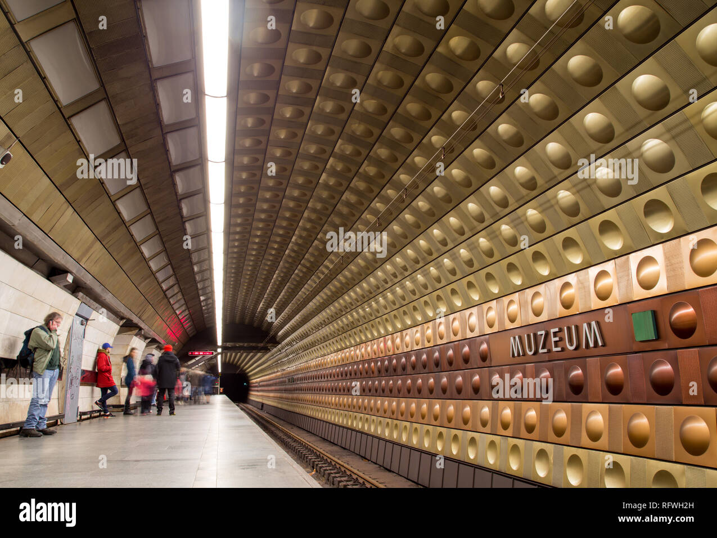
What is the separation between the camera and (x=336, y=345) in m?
18.4

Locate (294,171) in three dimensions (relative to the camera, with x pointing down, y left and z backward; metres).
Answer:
(-2.20, 1.46, -10.99)

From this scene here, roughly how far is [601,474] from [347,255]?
9219 millimetres

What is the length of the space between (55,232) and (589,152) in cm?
863

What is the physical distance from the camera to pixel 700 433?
4.26 meters

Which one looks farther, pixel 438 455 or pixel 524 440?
pixel 438 455

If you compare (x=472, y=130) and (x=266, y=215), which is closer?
(x=472, y=130)

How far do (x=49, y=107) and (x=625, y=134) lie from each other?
6.91 metres

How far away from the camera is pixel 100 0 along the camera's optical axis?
5.41 m

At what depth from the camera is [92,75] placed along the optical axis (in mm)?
6451

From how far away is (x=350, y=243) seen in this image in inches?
513

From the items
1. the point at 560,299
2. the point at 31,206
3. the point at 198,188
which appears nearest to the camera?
the point at 560,299

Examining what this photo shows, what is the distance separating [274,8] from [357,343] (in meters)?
11.3

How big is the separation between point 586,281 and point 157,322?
19.8 meters

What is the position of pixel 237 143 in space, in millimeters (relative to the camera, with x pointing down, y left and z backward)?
(-2555, 2458, -9834)

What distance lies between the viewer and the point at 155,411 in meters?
18.9

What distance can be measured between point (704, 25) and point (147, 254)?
13523 millimetres

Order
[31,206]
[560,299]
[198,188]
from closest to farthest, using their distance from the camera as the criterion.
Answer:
[560,299], [31,206], [198,188]

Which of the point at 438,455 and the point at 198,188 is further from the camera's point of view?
the point at 198,188

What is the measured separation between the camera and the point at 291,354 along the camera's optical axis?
28875 mm

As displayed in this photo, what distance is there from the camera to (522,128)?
239 inches

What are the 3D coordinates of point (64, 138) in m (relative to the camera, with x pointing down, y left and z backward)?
(-1.89, 4.24, -6.98)

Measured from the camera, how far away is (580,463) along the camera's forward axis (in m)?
5.63
